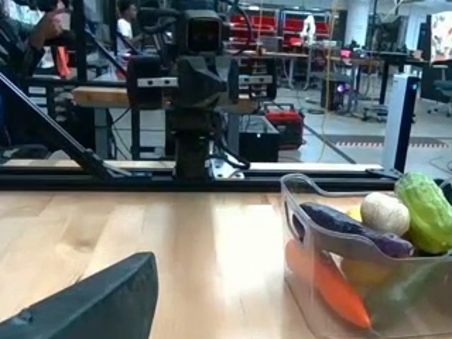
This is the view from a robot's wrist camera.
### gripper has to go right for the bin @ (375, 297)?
yes

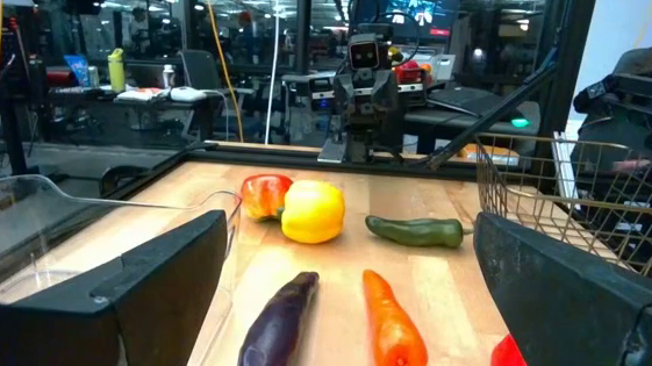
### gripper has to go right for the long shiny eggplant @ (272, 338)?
no

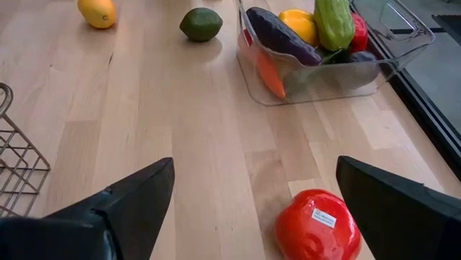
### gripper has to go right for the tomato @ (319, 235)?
yes

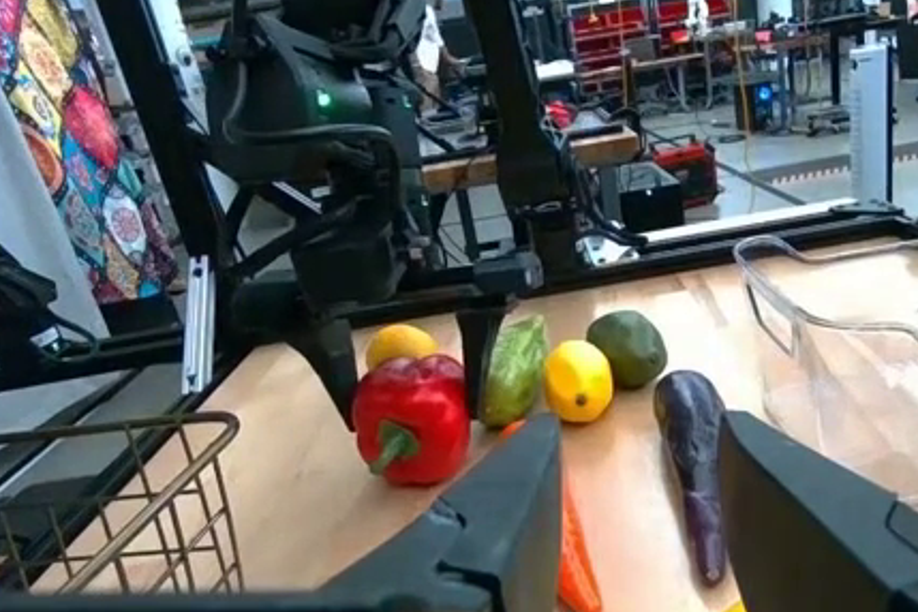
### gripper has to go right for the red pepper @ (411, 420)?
no

